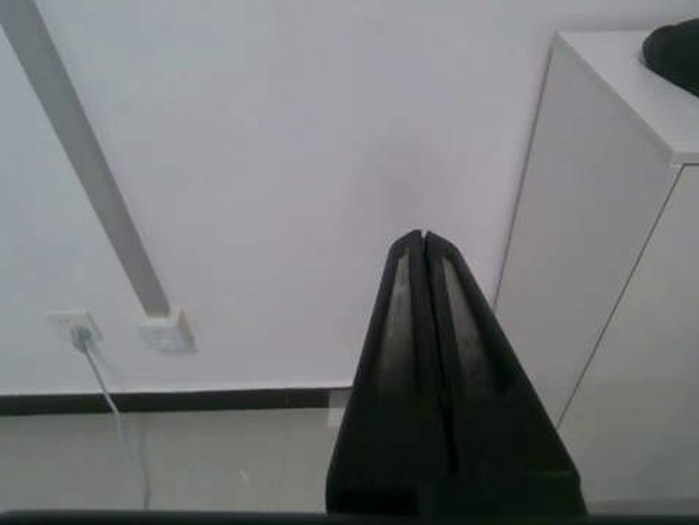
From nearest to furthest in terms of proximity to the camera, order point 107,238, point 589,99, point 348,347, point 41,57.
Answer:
1. point 589,99
2. point 41,57
3. point 107,238
4. point 348,347

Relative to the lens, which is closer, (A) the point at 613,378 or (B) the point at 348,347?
(A) the point at 613,378

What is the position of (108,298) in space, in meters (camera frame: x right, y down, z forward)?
(-0.326, 0.048, 0.663)

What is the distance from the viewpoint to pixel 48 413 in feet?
2.728

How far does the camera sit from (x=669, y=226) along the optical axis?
286mm

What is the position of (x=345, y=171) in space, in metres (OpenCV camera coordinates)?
(-0.005, -0.102, 0.534)

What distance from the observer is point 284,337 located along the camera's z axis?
716mm

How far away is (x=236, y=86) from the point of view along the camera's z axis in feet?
1.566

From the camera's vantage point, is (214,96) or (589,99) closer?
(589,99)

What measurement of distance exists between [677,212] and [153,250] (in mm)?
554

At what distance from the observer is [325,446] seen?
0.789m

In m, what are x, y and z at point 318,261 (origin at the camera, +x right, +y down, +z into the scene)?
(-0.041, -0.001, 0.618)

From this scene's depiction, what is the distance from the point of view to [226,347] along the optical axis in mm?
731

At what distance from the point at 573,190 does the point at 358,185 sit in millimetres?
236

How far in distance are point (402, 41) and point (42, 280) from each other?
0.541 meters

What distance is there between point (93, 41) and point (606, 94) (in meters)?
0.447

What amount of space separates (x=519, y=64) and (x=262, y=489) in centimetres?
69.0

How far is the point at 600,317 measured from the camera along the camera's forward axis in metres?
0.359

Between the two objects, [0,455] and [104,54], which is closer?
[104,54]

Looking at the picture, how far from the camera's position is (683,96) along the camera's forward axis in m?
0.306

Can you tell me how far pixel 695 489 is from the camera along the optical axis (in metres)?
0.607

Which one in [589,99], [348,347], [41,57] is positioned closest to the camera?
[589,99]

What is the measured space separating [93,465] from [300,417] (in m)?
0.333
